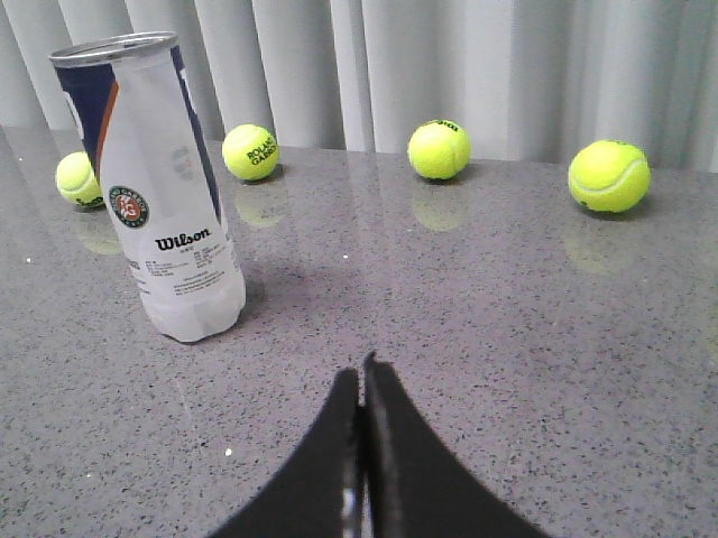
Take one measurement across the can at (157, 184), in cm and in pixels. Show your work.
Real size ~ 6.9 cm
Edges: (107, 203), (211, 165)
Size in pixels = sqrt((211 - 107)**2 + (203 - 165)**2) = 111 px
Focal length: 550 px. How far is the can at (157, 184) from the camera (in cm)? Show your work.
Depth = focal length * real size / size in pixels = 550 * 6.9 / 111 = 34.2 cm
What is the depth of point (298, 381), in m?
0.36
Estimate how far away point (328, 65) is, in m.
0.74
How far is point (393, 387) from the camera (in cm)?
10.2
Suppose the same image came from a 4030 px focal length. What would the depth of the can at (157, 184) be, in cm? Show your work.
Depth = focal length * real size / size in pixels = 4030 * 6.9 / 111 = 250.5 cm
